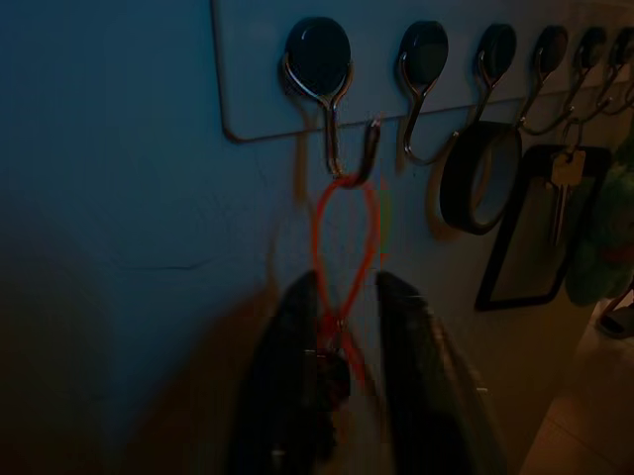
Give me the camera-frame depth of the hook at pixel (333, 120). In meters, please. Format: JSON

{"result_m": 0.112}

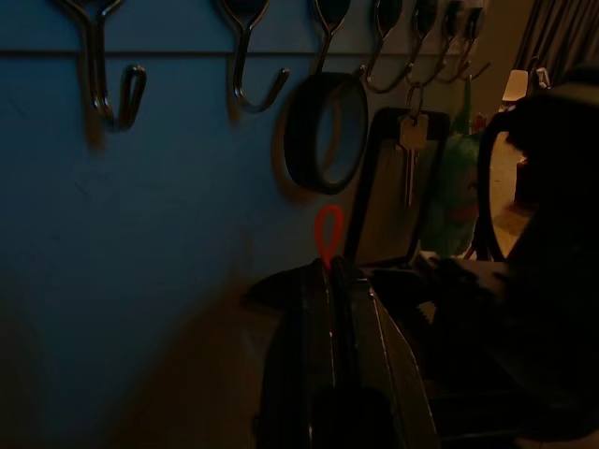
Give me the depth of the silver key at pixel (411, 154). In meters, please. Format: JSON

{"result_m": 0.219}

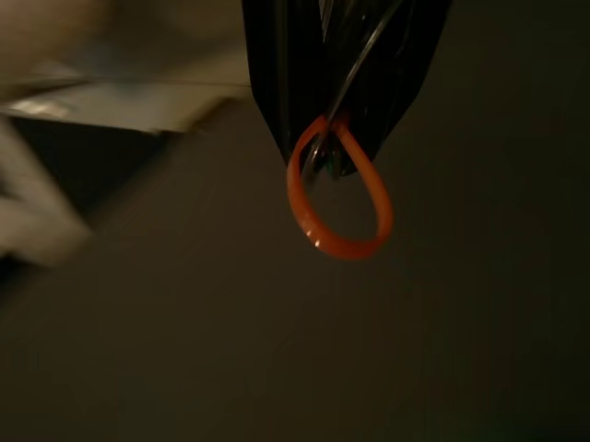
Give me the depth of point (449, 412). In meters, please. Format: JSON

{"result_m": 0.116}

